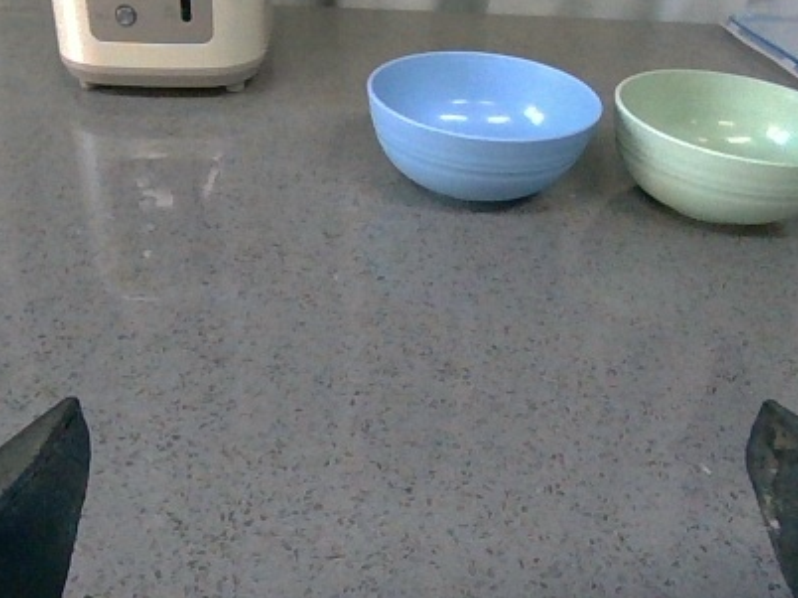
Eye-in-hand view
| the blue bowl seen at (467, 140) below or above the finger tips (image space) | above |
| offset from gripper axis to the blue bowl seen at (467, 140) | 2.3in right / 3.0in down |
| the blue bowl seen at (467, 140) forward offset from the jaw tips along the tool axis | 11.8in |
